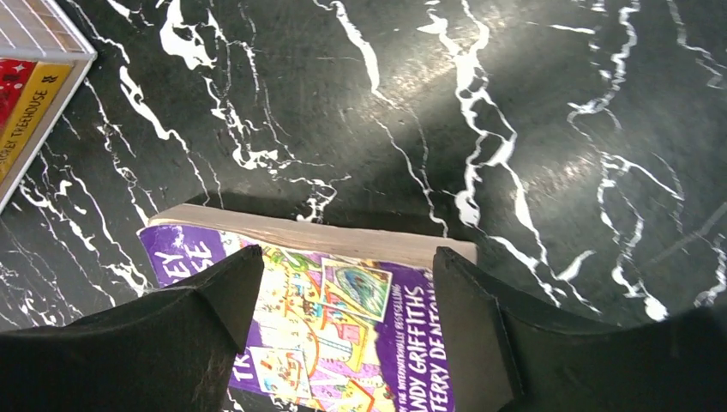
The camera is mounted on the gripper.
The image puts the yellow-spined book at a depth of 22.3 cm.
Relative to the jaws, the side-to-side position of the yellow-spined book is 18.2 cm left.
